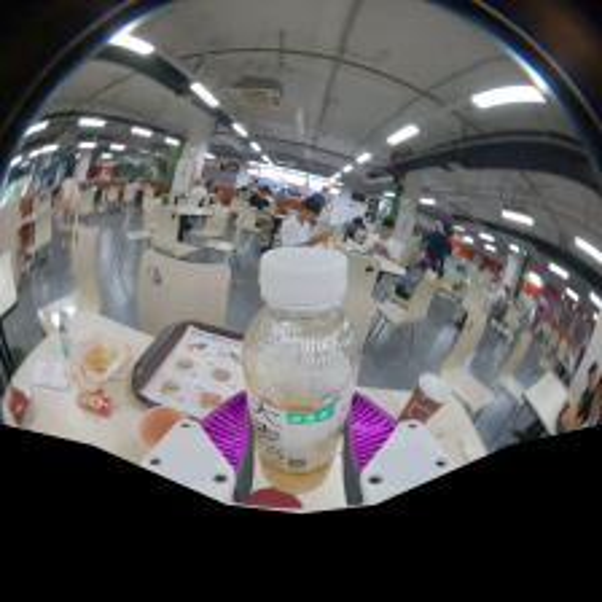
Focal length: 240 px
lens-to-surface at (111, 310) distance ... 169 cm
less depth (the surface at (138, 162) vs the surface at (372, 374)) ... The surface at (372, 374)
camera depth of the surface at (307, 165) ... 686 cm
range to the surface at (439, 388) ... 41 cm
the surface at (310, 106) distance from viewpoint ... 386 cm
